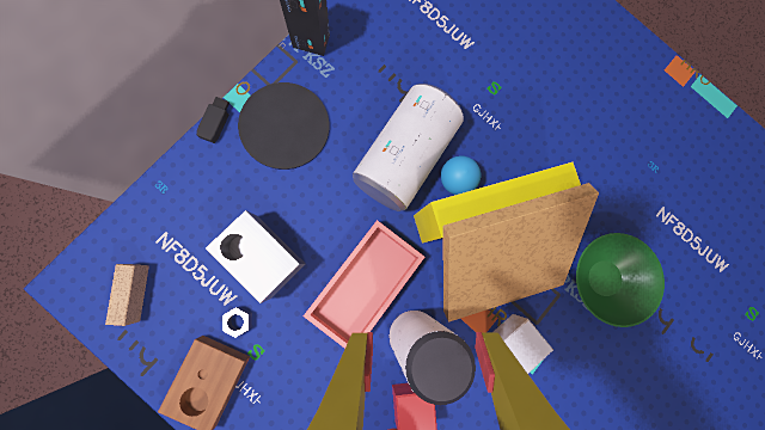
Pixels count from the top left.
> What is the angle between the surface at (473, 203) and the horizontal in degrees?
0
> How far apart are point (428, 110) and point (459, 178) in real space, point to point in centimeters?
7.6
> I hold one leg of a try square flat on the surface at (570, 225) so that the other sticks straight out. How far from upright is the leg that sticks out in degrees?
51
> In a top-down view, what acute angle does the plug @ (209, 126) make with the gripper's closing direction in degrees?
69
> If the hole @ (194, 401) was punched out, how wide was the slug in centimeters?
2.7
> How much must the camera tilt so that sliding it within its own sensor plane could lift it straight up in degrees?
82
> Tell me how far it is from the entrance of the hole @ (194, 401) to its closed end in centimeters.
1.4
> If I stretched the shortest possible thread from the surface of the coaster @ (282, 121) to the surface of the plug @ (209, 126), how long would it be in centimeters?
1.2
